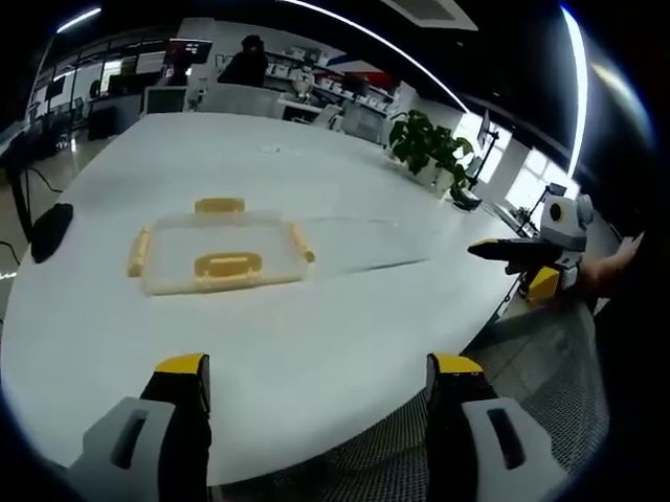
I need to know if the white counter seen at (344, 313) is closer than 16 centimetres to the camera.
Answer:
no
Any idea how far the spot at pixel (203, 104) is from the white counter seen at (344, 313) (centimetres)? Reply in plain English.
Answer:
Measured point to point, the spot at pixel (203, 104) and the white counter seen at (344, 313) are 145.4 centimetres apart.
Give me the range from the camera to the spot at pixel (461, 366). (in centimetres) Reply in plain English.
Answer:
In camera coordinates, the spot at pixel (461, 366) has a depth of 8.4 centimetres.
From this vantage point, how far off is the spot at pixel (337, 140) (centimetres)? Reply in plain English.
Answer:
The range from the camera to the spot at pixel (337, 140) is 94.7 centimetres.
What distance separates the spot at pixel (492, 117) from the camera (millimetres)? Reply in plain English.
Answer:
Seen from the camera, the spot at pixel (492, 117) lies at a depth of 3536 millimetres.
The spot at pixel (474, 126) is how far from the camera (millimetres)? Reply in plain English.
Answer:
Relative to the camera, the spot at pixel (474, 126) sits at a depth of 4113 millimetres.
